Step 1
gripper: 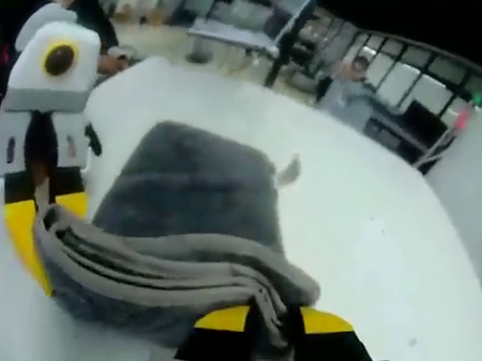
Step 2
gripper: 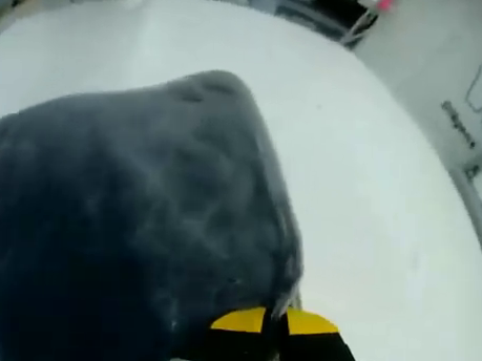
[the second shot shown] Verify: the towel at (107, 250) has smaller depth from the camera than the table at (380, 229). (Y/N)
Y.
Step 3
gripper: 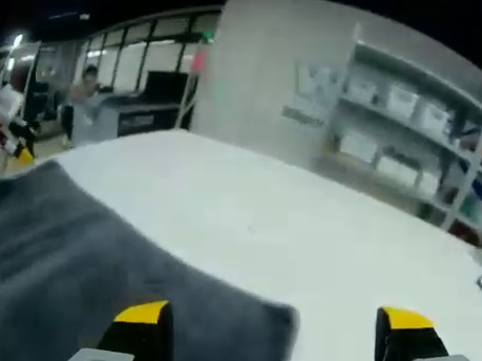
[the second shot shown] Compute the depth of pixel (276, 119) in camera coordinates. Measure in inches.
Depth: 8.8 inches.
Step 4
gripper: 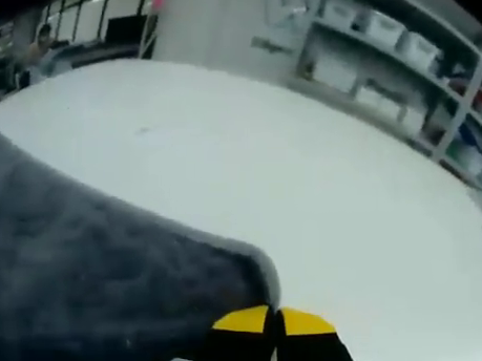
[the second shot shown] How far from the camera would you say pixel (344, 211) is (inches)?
I'd estimate 7.4 inches.
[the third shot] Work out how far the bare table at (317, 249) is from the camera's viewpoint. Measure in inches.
Its depth is about 16.2 inches.
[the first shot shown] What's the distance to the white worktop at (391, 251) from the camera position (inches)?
That's 12.4 inches.
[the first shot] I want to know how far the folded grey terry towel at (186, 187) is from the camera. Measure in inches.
Roughly 9.1 inches from the viewpoint.
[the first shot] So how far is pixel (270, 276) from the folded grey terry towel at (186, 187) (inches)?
roughly 5.7 inches
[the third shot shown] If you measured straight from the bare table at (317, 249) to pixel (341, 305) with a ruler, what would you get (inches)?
Approximately 5.7 inches.
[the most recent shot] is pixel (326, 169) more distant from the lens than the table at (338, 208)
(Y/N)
Y.
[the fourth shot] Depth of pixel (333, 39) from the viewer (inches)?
Around 78.5 inches.
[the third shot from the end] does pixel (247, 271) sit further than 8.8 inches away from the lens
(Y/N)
N.
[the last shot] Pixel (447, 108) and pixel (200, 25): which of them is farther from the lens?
Probably pixel (200, 25).
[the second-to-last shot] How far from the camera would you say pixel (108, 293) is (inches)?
It's roughly 8.5 inches from the lens.
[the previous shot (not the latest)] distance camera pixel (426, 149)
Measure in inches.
Maybe 84.1 inches.
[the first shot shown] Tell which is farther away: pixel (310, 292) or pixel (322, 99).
Pixel (322, 99) is further.
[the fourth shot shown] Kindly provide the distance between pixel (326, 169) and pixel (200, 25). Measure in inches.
That's roughly 122.9 inches.
